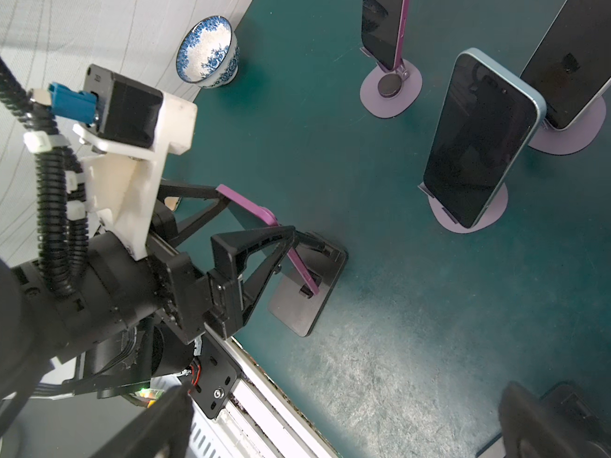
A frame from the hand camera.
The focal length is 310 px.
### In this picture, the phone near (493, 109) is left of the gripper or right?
right

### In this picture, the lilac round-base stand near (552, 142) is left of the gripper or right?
right

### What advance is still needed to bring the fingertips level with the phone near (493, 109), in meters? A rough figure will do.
0.17 m

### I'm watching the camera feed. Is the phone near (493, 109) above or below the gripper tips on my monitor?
above

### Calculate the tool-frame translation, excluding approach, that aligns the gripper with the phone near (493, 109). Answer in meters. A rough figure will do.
right: 0.10 m and up: 0.06 m

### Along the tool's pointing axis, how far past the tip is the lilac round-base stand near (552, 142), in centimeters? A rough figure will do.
29 cm

